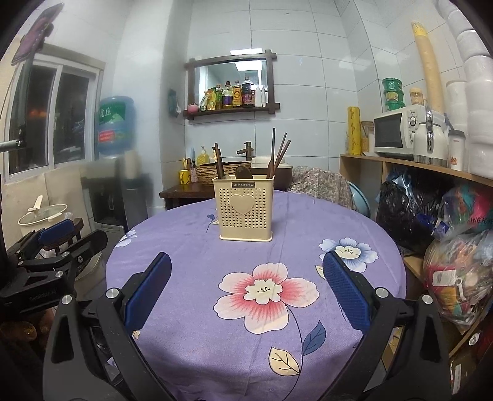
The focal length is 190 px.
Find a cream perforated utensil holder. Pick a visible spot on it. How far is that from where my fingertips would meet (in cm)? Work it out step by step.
Where the fingertips would meet: at (248, 251), depth ≈ 12.9 cm
Cream perforated utensil holder: at (243, 202), depth ≈ 43.4 cm
Forward = object depth - fingertip depth = 43.4 - 12.9 = 30.5 cm
Right of the fingertips ≈ -0.8 cm
Down from the fingertips ≈ -2.9 cm
Straight-line distance = sqrt(forward^2 + right^2 + down^2) = sqrt(30.5^2 + (-0.8)^2 + (-2.9)^2) = 30.6 cm
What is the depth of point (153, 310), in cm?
22.8
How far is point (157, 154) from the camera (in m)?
1.122
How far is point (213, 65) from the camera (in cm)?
129.9
